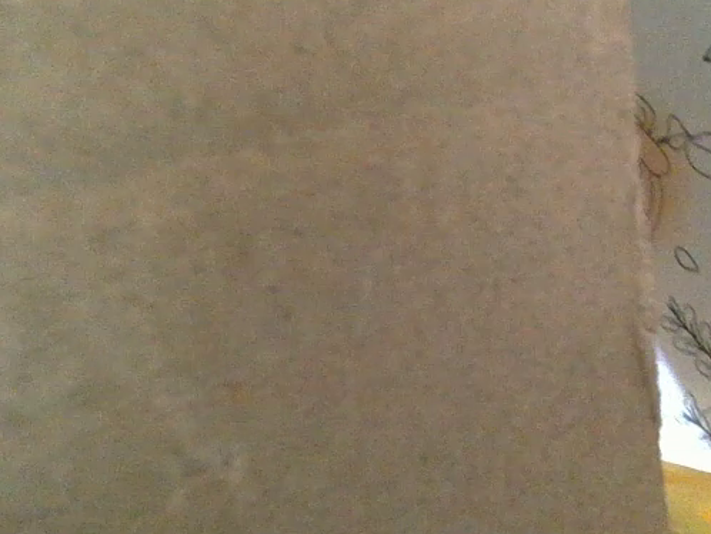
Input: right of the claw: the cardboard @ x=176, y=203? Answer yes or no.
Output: no
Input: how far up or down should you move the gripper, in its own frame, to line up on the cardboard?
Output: Approximately 55 mm up.
